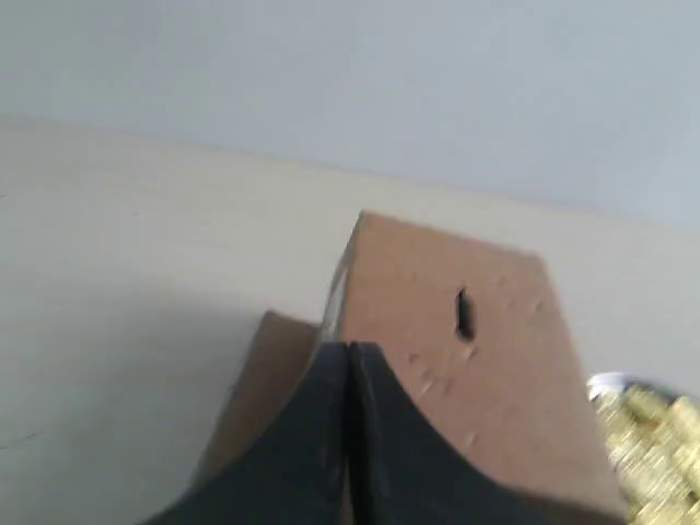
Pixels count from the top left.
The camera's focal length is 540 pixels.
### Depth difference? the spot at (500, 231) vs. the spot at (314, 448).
57.2 cm

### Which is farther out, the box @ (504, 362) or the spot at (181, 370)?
The spot at (181, 370)

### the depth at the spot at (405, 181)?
70.0 cm

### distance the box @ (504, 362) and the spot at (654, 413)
22.0 cm

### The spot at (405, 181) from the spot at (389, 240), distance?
35.9 cm

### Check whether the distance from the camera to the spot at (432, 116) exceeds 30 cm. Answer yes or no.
Yes

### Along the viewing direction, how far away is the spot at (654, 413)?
41.6 cm

